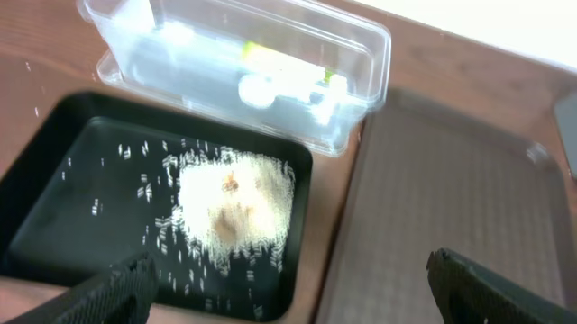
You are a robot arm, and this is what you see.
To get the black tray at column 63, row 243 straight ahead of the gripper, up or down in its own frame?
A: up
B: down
B

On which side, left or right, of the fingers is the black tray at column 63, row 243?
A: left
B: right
A

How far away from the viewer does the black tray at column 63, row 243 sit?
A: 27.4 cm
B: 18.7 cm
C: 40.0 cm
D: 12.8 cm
A

